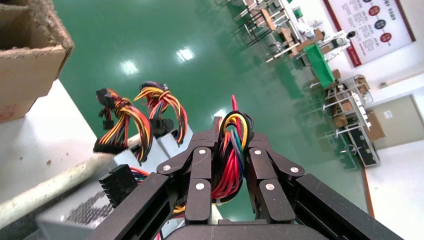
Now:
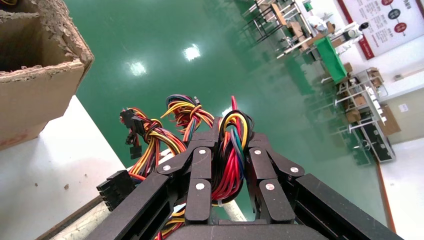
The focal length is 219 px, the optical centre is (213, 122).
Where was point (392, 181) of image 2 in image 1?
[377, 185]
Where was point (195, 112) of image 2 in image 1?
[163, 97]
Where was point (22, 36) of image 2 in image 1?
[13, 25]
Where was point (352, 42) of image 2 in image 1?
[340, 50]
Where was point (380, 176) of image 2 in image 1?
[365, 180]
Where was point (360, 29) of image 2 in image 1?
[348, 37]
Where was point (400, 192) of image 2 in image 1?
[383, 195]
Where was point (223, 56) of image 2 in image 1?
[213, 58]
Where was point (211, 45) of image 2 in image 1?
[202, 47]
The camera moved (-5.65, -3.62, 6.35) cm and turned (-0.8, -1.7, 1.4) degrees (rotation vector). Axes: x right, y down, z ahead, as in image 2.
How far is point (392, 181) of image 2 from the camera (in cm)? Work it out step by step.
In image 1: (377, 185)
Lens distortion: small
Without the rotation = (377, 185) rotated by (0.8, 1.7, -1.4) degrees = (388, 179)
Parallax in x = 388 - 392 = -4 px, too small to triangulate
Depth by eye: about 531.9 cm
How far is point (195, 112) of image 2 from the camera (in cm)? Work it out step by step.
In image 1: (163, 97)
Lens distortion: small
Without the rotation = (163, 97) rotated by (0.8, 1.7, -1.4) degrees = (169, 95)
Parallax in x = 169 - 195 = -26 px
Pixels from centre = 169 - 213 = -44 px
Depth = (focal length * move right - pixels from centre * move ahead) / parallax = (219 * (-5.65) - (-44) * 6.35) / (-26) = (-1237.35 - (-279.4)) / (-26) = -957.95 / (-26) = 36.8 cm
